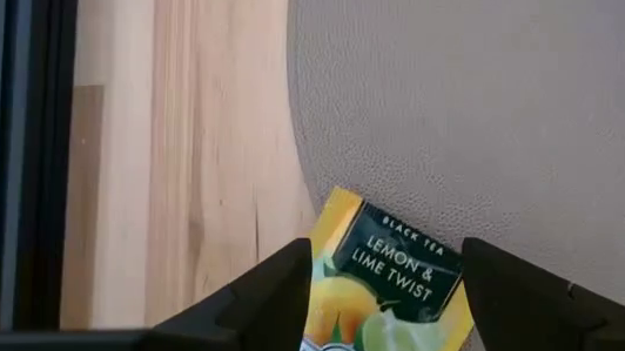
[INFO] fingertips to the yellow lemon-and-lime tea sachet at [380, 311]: 2 cm
